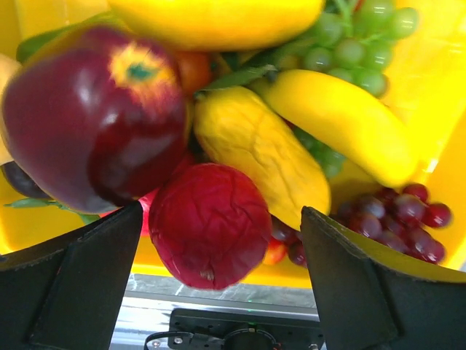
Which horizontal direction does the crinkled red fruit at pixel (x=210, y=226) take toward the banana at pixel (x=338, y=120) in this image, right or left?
Right.
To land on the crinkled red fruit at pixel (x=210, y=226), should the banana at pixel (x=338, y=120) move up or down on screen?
Down.
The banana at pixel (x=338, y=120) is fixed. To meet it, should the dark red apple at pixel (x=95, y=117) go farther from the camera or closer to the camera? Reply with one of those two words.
Farther.
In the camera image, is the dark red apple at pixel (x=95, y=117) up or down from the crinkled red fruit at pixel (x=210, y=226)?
Up.
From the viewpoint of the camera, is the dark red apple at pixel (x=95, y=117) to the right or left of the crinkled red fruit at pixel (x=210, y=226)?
Left.
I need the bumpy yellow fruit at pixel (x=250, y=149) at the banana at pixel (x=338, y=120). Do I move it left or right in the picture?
Right.
